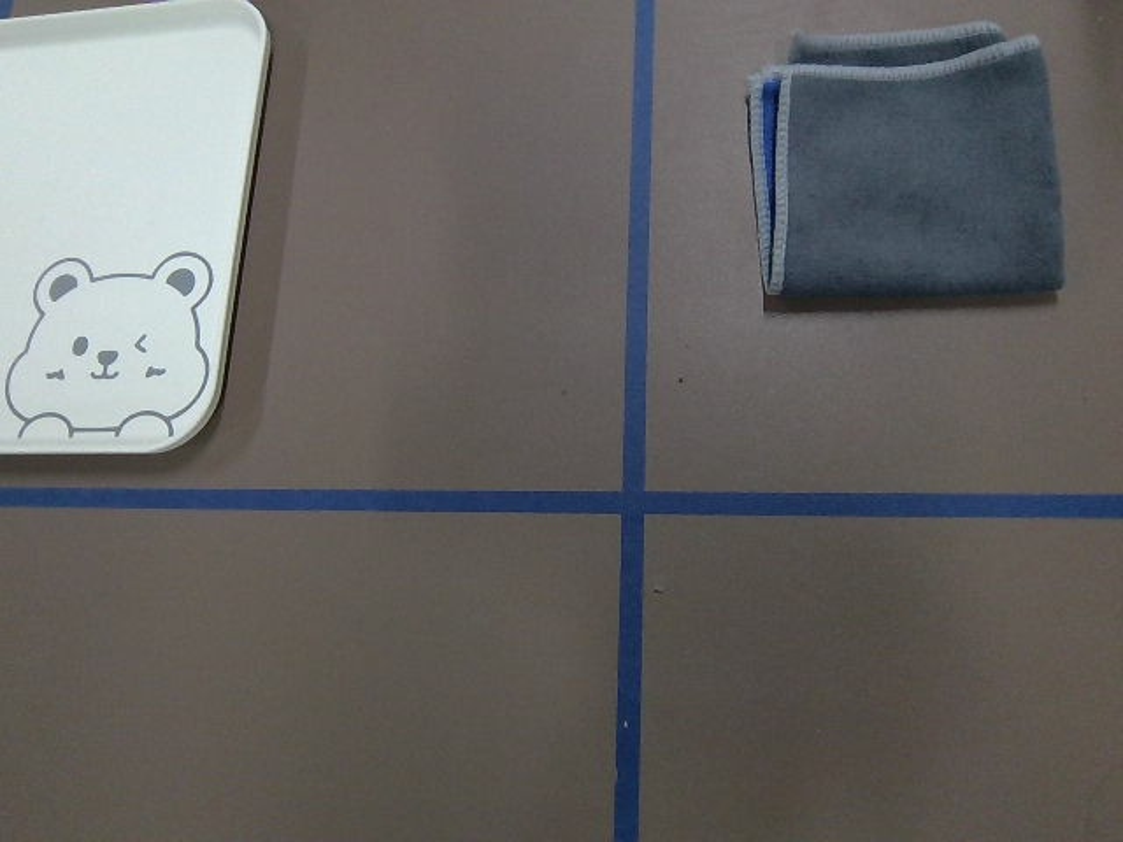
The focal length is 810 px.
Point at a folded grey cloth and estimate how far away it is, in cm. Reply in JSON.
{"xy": [913, 169], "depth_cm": 36.9}
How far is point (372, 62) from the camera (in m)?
0.44
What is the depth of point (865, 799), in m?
0.32
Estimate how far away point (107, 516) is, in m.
0.40
